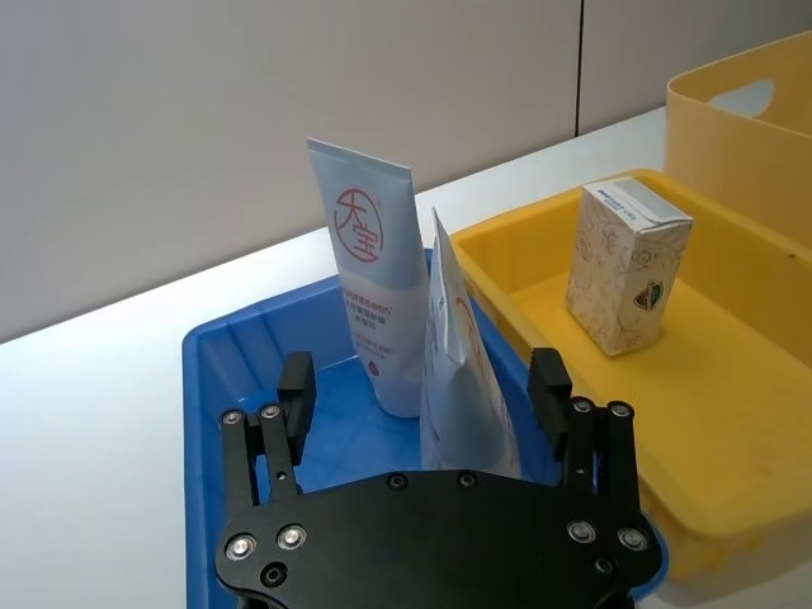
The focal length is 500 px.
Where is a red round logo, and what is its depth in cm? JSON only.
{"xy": [359, 229], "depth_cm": 23.7}
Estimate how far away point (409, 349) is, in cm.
27.3
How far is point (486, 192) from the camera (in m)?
0.527
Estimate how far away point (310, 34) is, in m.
0.426
